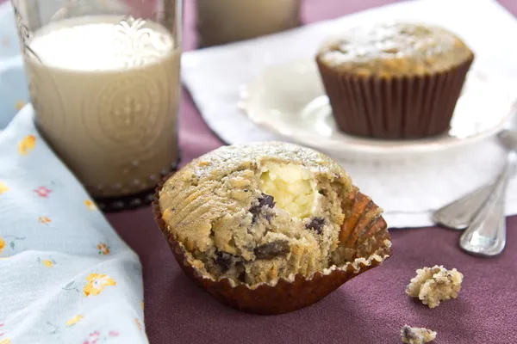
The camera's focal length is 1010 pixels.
The span of the brown paper muffin liner near 296,288 from edge to edge is 6.7 cm.
To grasp the muffin near 269,226, the gripper must open about 5.9 cm.
The camera is separated from the chocolate chip near 271,249 by 34.1 cm.
Lengthwise, the cake crumb near 435,285 comes in at around 2.0 cm.
The span of the chocolate chip near 271,249 along its longest direction is 1.1 cm.
